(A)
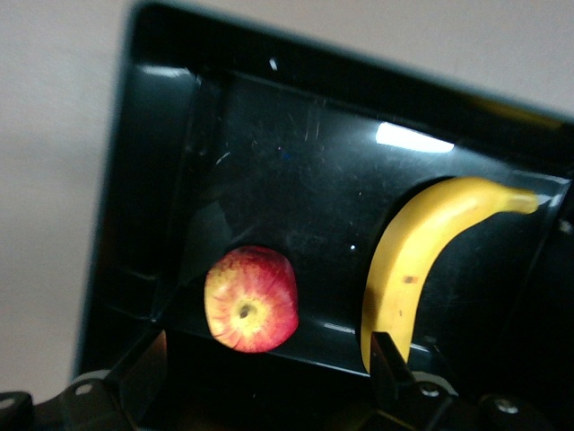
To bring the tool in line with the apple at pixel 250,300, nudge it left.
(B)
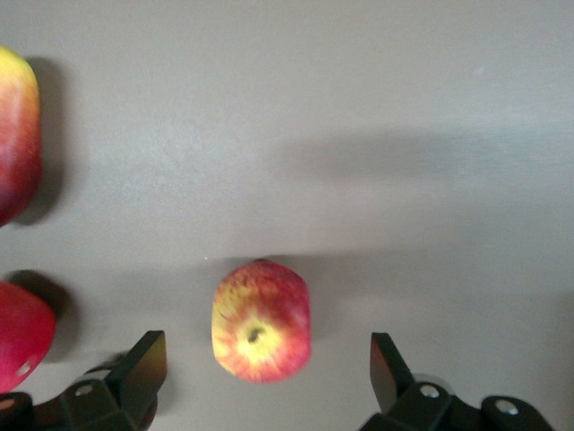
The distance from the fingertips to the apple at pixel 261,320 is four centimetres.
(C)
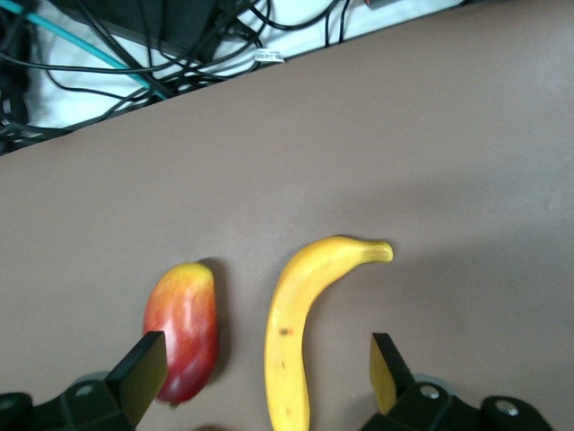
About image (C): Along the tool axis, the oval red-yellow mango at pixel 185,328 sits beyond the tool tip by twelve centimetres.
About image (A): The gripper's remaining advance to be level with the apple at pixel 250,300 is six centimetres.
